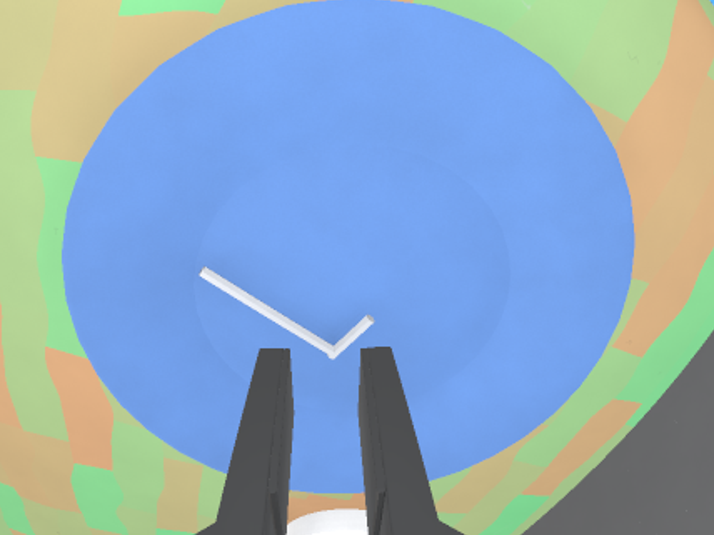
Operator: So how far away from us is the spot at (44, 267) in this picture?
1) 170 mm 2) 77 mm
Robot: 1
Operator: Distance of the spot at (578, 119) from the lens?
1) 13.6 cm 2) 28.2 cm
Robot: 1
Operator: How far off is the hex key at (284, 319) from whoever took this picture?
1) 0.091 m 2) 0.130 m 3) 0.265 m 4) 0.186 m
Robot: 4
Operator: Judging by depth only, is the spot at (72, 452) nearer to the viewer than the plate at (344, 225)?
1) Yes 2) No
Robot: 2
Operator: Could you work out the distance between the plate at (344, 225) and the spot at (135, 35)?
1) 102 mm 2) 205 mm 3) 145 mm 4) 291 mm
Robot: 1
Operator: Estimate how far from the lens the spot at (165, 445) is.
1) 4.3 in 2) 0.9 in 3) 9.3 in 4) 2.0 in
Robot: 3
